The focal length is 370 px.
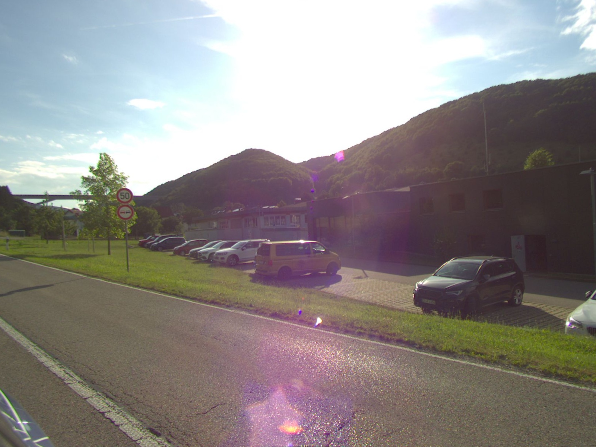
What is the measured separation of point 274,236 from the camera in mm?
53412

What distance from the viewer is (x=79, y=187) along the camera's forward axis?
2951cm

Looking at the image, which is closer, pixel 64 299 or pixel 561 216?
pixel 64 299

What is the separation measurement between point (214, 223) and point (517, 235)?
194ft

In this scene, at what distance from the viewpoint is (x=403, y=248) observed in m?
29.0

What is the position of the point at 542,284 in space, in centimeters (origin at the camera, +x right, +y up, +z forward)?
(1086, -264, 1625)

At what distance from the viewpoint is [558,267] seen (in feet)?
65.0

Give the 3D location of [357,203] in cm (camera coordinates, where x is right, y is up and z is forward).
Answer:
(531, 170, 3314)

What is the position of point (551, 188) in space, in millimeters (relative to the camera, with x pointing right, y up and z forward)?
(13765, 1853, 19864)

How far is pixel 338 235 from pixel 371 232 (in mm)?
4969

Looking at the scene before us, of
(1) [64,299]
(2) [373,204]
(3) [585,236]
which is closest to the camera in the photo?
(1) [64,299]

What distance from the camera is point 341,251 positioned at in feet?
109

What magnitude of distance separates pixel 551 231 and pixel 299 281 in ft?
46.0

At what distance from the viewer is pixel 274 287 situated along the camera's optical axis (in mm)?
16997

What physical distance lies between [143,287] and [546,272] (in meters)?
21.2

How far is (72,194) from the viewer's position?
1128 inches

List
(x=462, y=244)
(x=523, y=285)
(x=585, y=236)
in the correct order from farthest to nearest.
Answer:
(x=462, y=244)
(x=585, y=236)
(x=523, y=285)

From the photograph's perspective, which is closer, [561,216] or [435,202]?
[561,216]

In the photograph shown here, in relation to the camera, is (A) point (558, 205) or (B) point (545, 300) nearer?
(B) point (545, 300)

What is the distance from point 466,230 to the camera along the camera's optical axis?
24238mm

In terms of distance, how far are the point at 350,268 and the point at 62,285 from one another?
17091 mm

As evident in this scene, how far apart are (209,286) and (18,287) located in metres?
5.18

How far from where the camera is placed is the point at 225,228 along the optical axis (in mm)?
69082
